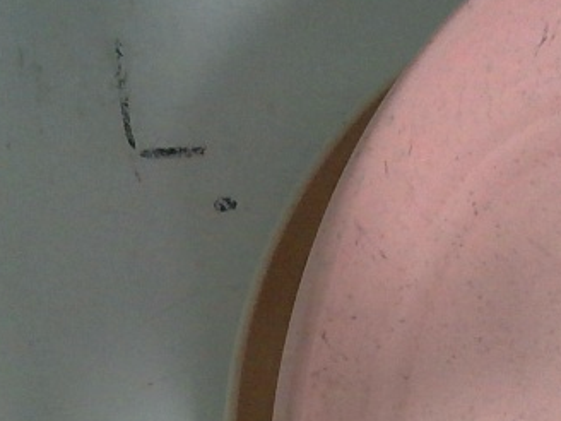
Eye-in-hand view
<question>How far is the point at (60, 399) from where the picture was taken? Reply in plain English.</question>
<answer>Roughly 156 millimeters.</answer>
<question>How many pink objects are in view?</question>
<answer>Just one</answer>
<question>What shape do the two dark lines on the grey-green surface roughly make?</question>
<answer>They roughly make the shape of a letter L.</answer>
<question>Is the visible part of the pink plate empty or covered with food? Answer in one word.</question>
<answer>Empty</answer>
